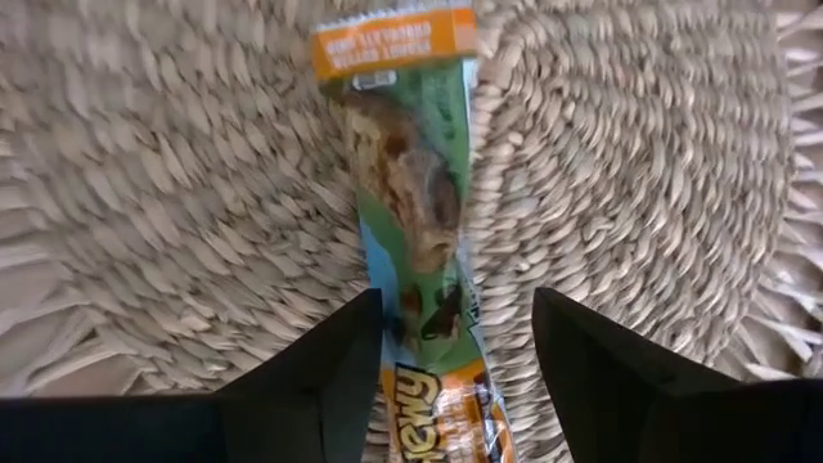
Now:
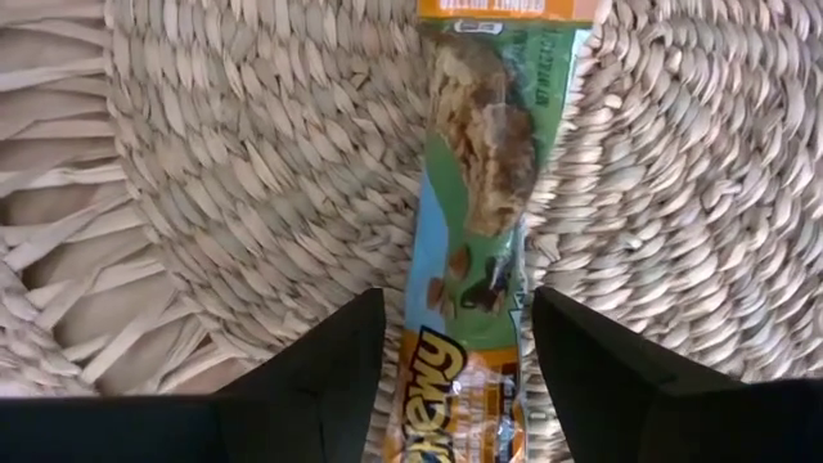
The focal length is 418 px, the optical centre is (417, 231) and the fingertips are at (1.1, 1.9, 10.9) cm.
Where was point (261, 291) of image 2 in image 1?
[159, 286]
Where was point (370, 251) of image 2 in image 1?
[279, 254]
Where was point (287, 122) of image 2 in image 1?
[204, 118]
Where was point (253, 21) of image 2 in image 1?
[179, 14]
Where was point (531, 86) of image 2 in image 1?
[436, 126]
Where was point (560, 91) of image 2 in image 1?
[462, 123]
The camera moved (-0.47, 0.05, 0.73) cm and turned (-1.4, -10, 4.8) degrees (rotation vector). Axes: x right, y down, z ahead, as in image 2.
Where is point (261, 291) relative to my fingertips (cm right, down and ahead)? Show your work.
Match in image 1: (159, 286)
Lens distortion: small
Corrected for the turn = (159, 286) rotated by (1.4, 10, -4.8) degrees = (256, 288)
Shift in x = 256 - 261 = -5 px, too small to triangulate
Depth by eye ≈ 11.1 cm
Right of the camera = (x - centre x) · depth / focal length = (261 - 417) · 11.1 / 418 = -4.1 cm
Down from the camera = (y - centre y) · depth / focal length = (291 - 231) · 11.1 / 418 = 1.6 cm
Offset = (right, down, depth) - fingertips = (-4.1, 1.6, 11.1) - (1.1, 1.9, 10.9) = (-5.2, -0.3, 0.2) cm
Between the fingers? no
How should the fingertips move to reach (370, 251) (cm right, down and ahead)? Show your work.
Match in image 1: (279, 254)
Lens distortion: small, but there's too little parallax to triangulate reliably
Depth by eye ≈ 11.3 cm
Right of the camera = (x - centre x) · depth / focal length = (370 - 417) · 11.3 / 418 = -1.3 cm
Down from the camera = (y - centre y) · depth / focal length = (251 - 231) · 11.3 / 418 = 0.5 cm
Offset = (right, down, depth) - fingertips = (-1.3, 0.5, 11.3) - (1.1, 1.9, 10.9) = (-2.4, -1.4, 0.4) cm
Between the fingers? maybe
